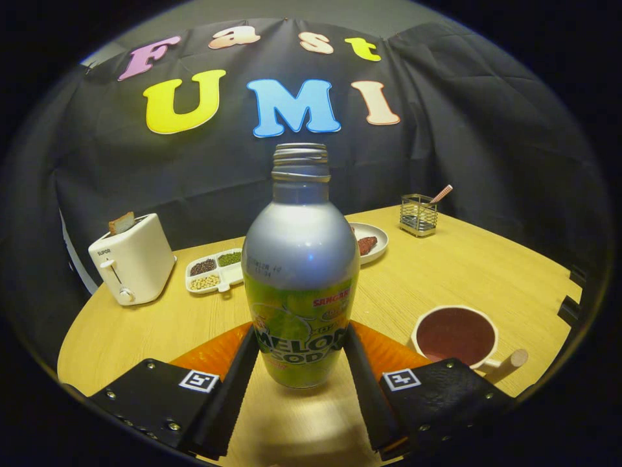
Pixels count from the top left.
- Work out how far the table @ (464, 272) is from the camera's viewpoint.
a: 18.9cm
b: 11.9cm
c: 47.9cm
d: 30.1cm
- d
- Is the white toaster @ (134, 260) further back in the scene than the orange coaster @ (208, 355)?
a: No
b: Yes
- b
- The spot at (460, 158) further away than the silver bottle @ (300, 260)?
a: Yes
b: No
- a
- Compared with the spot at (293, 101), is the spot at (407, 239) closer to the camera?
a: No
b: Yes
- b
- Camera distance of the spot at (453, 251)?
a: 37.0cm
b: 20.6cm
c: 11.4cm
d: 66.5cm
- a
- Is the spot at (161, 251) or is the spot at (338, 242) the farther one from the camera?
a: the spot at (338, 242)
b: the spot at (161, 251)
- b
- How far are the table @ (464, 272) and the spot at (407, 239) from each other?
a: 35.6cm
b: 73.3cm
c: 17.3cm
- c
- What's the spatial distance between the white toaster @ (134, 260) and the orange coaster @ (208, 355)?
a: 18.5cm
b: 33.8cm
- b
